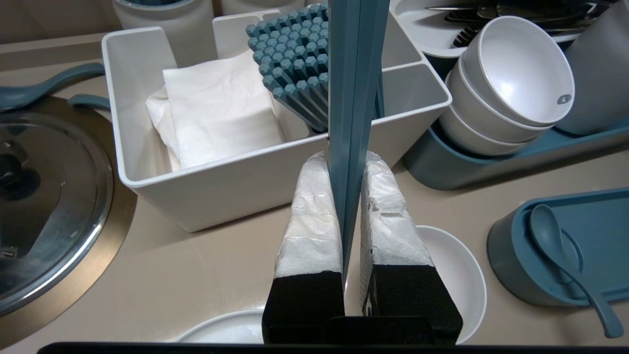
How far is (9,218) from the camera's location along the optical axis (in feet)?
1.107

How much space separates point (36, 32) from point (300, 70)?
0.380 m

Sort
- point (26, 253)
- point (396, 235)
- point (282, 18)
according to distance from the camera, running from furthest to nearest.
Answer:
point (26, 253) → point (282, 18) → point (396, 235)

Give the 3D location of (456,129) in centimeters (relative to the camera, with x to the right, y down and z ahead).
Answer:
(14.6, -5.3, 32.8)

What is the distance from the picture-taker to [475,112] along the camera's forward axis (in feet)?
0.978

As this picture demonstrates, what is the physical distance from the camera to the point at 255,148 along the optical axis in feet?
0.973

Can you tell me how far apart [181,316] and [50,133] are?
0.885ft

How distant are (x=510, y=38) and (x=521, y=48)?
0.017m

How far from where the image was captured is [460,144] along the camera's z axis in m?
0.346

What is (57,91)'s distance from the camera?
410 mm

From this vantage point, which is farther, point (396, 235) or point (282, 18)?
point (282, 18)

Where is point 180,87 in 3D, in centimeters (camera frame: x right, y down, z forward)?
(-13.1, -9.1, 31.0)

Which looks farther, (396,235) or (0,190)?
(0,190)

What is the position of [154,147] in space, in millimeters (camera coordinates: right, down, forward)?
(-168, -35, 334)

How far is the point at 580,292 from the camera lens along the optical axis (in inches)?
14.27

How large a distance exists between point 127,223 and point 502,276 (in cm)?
46.6

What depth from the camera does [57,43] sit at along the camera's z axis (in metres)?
0.391

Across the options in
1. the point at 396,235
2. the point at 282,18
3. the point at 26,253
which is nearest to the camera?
the point at 396,235

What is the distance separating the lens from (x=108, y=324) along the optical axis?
0.347 meters

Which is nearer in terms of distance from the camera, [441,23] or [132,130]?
[132,130]

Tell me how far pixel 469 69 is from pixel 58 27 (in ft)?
1.514

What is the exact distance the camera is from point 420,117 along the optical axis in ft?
0.956

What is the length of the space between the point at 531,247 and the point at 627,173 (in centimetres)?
28.9
